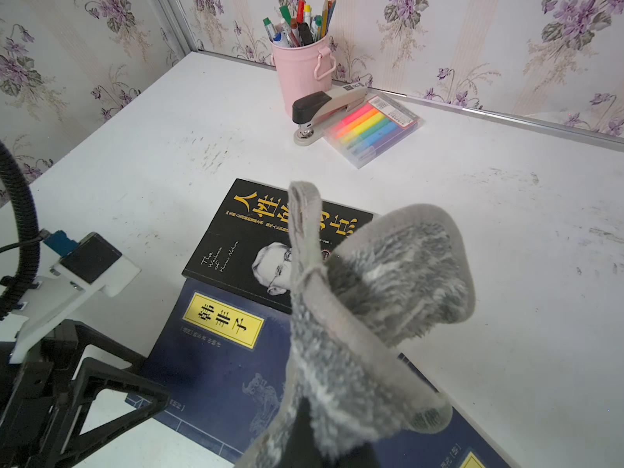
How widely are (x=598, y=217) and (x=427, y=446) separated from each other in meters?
0.350

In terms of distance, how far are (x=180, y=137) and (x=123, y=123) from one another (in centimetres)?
15.8

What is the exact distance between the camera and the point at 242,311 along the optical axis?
315 mm

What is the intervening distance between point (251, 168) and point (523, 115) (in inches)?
18.90

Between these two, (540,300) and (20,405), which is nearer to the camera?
(20,405)

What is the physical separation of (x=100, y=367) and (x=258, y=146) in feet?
1.176

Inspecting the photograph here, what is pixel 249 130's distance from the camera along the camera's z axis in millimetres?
491

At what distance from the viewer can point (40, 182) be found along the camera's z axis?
495mm

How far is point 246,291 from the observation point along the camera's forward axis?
32.1 centimetres

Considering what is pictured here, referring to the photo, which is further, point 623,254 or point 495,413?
point 623,254

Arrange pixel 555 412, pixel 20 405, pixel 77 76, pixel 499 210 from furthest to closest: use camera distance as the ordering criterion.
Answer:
1. pixel 77 76
2. pixel 499 210
3. pixel 555 412
4. pixel 20 405

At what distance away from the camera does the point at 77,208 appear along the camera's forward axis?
44.4cm

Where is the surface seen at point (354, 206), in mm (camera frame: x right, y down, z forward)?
(62, -36, 376)

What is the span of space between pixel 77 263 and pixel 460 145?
490 millimetres

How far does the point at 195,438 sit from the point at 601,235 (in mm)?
517

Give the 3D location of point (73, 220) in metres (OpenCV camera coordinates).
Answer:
(-0.376, -0.019, 0.430)

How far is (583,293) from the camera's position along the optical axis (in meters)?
0.284

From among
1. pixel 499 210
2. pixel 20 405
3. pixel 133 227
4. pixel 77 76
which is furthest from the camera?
pixel 77 76

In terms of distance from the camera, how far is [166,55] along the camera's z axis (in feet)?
2.326

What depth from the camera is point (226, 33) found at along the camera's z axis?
62.0 centimetres

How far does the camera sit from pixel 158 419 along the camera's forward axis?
0.270 m

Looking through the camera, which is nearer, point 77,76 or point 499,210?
point 499,210

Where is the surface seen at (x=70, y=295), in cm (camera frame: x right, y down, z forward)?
(-17.8, 4.2, 20.1)
